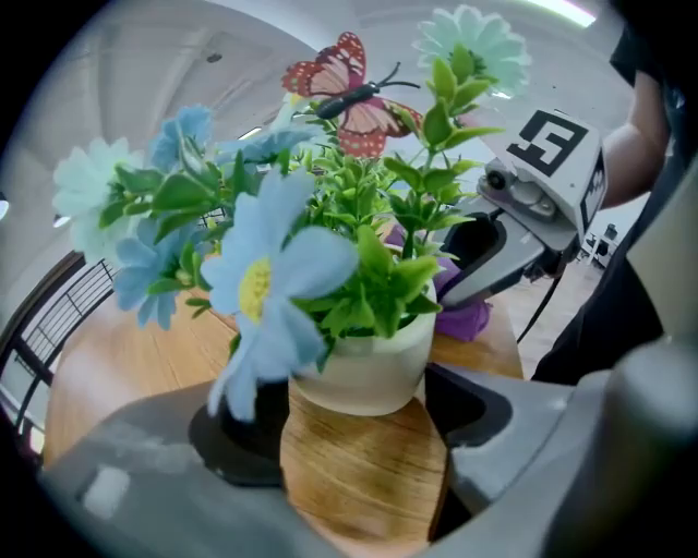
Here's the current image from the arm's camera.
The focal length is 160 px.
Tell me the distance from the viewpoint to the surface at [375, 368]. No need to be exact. 0.08 m
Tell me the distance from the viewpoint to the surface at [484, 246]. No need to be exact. 0.13 m
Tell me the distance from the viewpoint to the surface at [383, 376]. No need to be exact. 0.09 m
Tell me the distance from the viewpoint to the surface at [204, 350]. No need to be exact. 0.13 m
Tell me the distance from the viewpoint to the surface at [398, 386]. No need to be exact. 0.10 m
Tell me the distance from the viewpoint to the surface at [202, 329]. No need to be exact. 0.16 m
